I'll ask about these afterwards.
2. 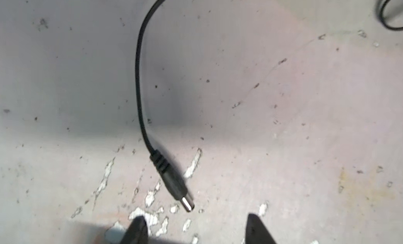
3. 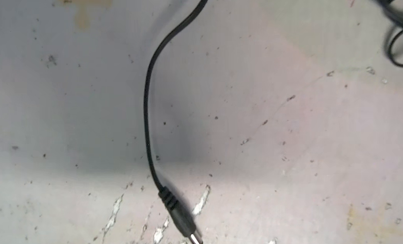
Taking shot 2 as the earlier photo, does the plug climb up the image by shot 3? no
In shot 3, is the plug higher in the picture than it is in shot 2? no
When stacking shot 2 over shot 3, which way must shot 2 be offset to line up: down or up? down
